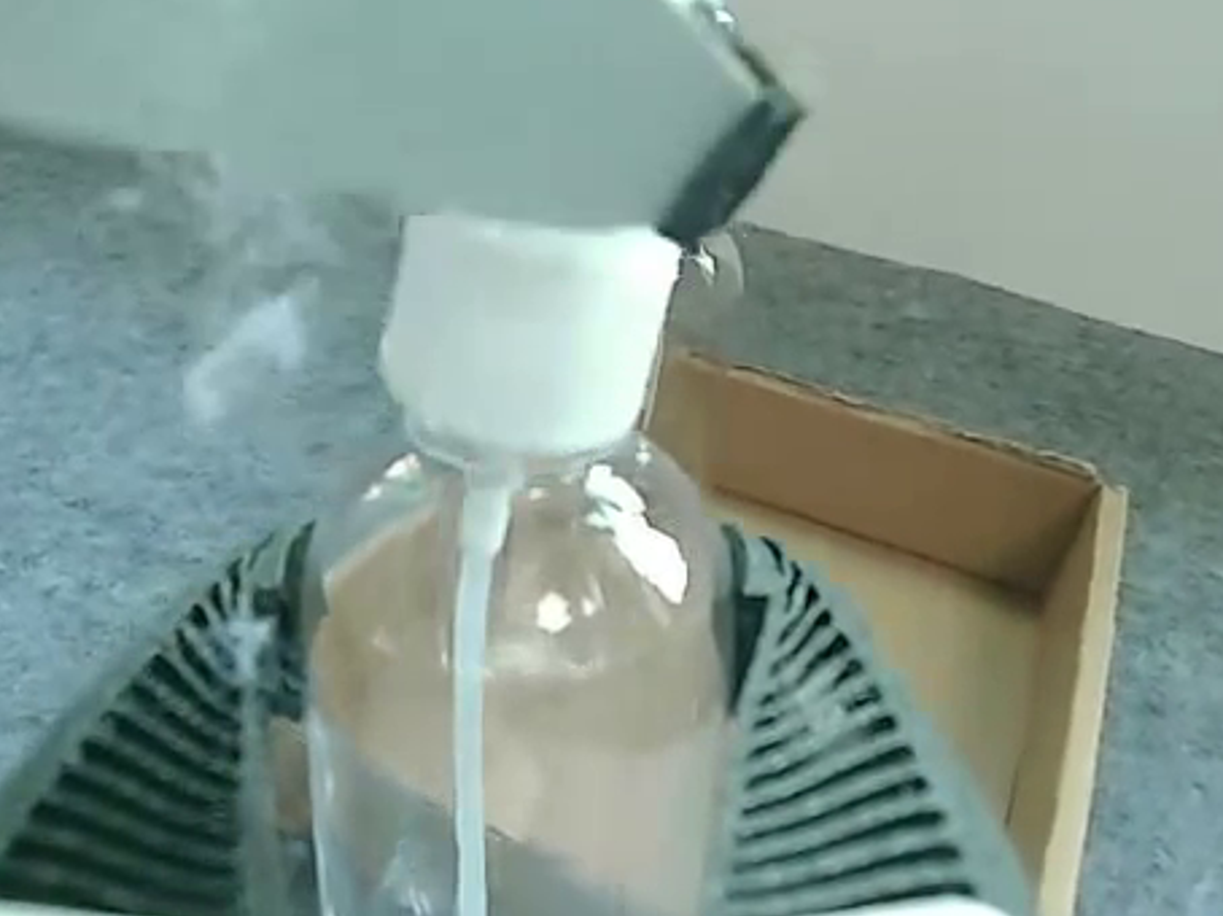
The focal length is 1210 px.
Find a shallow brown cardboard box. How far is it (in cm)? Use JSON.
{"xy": [973, 545], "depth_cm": 31.4}
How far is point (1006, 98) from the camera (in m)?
0.423
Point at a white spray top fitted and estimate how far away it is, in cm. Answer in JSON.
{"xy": [518, 348], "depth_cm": 8.9}
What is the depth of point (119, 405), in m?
0.364
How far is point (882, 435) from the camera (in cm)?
31.3
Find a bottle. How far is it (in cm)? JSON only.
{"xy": [518, 599], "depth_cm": 9.7}
